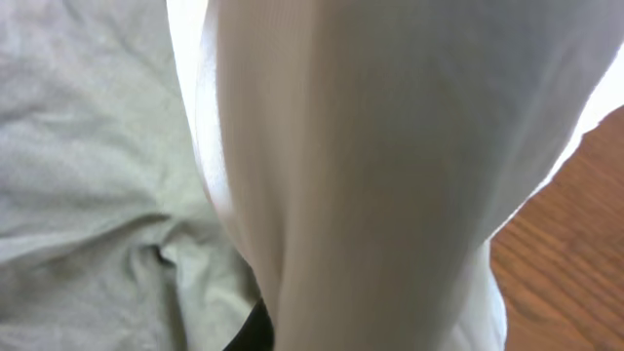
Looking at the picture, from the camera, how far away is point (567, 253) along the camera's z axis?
0.262 m

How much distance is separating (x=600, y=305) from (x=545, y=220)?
0.093 m

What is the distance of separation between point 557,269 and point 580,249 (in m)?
0.028

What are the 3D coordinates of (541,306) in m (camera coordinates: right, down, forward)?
(0.188, 0.108, 0.260)

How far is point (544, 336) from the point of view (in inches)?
10.28

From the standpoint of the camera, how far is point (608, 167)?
0.874 feet

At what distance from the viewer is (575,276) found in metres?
0.264

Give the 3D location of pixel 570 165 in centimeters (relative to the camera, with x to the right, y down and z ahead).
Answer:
(21.3, -0.9, 26.0)

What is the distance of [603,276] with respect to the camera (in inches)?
10.58

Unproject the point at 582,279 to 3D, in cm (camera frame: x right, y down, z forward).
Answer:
(22.7, 8.7, 26.6)

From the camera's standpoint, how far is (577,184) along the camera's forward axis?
262 mm

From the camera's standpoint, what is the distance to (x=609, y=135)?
26.6 centimetres

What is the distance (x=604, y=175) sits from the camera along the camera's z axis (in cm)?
26.6

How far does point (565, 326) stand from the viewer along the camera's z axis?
0.867ft
